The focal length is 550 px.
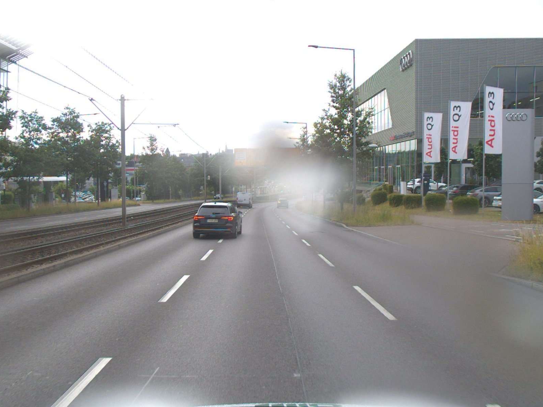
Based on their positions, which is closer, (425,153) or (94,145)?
(425,153)

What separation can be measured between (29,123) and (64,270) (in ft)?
147

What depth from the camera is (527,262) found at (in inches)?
455

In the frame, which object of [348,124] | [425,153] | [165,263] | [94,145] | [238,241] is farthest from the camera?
[94,145]

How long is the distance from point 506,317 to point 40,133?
53.0m

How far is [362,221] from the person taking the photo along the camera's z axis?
3267 cm

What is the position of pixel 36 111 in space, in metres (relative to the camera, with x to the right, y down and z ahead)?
(-23.00, -8.56, 53.45)

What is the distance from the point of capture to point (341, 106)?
43.1 m

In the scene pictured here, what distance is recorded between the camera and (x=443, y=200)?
42.7 meters

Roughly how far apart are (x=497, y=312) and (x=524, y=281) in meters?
3.25

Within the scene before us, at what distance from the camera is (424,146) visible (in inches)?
1829

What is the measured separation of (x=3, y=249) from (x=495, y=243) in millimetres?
15775

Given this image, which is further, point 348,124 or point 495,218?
point 348,124

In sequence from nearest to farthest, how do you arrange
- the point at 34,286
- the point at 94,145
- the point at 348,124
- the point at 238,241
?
the point at 34,286 → the point at 238,241 → the point at 348,124 → the point at 94,145

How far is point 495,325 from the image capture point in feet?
22.6

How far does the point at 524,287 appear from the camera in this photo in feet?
32.4

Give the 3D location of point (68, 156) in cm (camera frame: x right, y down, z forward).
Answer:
(-2388, -528, 6425)

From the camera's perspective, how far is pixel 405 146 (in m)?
79.7

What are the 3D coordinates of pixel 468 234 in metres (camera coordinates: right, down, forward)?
(7.55, 1.14, 21.01)

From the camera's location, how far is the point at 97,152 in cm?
6516

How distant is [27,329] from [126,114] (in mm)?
27899

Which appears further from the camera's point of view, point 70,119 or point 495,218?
point 70,119

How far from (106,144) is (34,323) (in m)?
74.8
